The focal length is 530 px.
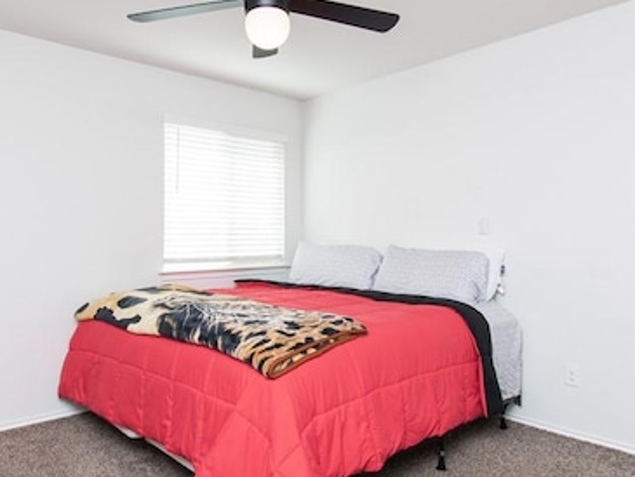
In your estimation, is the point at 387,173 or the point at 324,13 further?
the point at 387,173

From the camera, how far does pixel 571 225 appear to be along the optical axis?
2.97 meters

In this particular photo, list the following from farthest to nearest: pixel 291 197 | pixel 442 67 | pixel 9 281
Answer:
pixel 291 197 → pixel 442 67 → pixel 9 281

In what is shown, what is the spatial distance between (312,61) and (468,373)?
85.7 inches

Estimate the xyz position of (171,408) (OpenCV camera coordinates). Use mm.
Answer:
(-621, 717, 2213)

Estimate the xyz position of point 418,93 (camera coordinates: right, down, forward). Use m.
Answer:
(0.69, -1.00, 3.71)

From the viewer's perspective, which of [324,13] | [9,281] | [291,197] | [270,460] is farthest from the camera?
[291,197]

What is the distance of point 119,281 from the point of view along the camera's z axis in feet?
11.2

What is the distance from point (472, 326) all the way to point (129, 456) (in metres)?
1.83

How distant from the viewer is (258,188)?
4.28 metres

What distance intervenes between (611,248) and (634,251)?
0.11 metres

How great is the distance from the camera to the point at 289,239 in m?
4.52

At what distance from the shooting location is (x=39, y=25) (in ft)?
9.39

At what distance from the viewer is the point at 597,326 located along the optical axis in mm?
2874

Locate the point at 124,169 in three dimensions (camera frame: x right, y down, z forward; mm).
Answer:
(-1274, -452, 3432)

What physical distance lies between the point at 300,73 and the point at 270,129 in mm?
666

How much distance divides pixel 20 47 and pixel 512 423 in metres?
3.59

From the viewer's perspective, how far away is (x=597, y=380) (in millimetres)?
2869

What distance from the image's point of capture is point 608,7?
2823 mm

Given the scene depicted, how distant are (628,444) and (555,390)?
0.41m

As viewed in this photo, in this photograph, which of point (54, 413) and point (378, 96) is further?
point (378, 96)

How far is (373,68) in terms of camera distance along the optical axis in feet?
12.3
